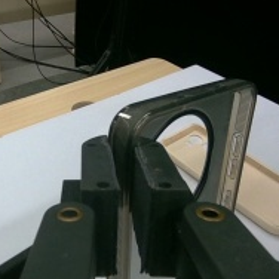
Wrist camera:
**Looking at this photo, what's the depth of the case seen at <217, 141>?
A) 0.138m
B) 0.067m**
A

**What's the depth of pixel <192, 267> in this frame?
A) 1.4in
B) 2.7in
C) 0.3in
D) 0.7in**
B

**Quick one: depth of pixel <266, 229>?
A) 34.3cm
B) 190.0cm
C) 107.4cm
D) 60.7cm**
A

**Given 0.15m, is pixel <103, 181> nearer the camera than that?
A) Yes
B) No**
A

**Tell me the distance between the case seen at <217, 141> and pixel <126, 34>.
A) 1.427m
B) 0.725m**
A

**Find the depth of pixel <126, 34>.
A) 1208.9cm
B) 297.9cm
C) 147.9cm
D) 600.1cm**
C

